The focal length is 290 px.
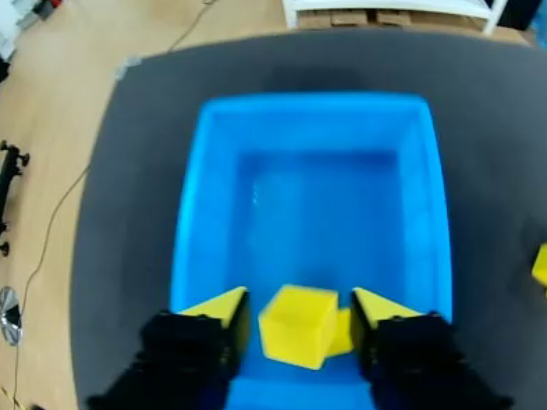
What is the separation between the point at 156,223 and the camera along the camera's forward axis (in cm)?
26.8

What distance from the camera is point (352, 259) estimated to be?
22.4cm

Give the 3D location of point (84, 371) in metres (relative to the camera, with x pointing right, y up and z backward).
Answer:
(-0.211, -0.187, -0.234)

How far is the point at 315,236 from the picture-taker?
0.235 m

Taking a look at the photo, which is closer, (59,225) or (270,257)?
(270,257)

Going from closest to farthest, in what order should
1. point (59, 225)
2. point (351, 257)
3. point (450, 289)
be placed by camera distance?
point (450, 289), point (351, 257), point (59, 225)

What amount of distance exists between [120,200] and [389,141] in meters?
0.271

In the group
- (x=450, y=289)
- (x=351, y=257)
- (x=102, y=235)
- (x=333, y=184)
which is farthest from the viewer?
(x=102, y=235)

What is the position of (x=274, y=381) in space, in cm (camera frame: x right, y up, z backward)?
(-0.2, -14.0, -20.2)

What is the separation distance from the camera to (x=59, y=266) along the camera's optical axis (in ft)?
3.494

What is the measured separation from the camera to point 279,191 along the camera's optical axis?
252 mm

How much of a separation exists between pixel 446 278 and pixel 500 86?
0.267m

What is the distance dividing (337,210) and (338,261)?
0.043m

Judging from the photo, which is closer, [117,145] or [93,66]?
[117,145]

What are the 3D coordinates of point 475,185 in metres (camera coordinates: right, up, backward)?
(0.186, 0.015, -0.225)

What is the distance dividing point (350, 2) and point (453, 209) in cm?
128.9

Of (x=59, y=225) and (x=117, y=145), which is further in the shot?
(x=59, y=225)

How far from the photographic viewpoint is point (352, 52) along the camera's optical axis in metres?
0.290

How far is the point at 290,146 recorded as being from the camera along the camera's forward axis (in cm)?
25.2

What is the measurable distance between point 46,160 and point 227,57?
1.573 metres

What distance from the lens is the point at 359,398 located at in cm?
16.1

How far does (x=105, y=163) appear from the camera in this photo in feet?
0.996

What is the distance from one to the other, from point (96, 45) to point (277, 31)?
4.288 ft
